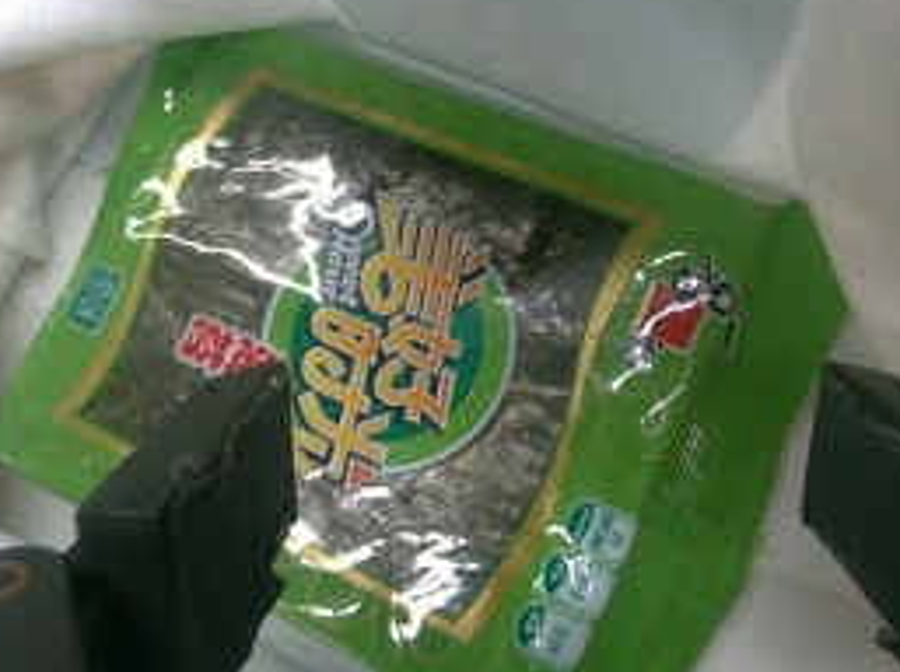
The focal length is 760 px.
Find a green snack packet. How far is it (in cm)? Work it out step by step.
Pixel: (544, 316)
Edges: (94, 235), (757, 535)
Span in the image = sqrt((757 - 94)^2 + (535 - 235)^2) = 728 px
Real span ≈ 14.5 cm
Distance from the camera = focal length * real span / span in the image = 760 * 14.5 / 728 = 15.1 cm
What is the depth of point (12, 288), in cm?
17.8
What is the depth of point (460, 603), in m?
0.13
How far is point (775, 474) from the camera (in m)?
0.15
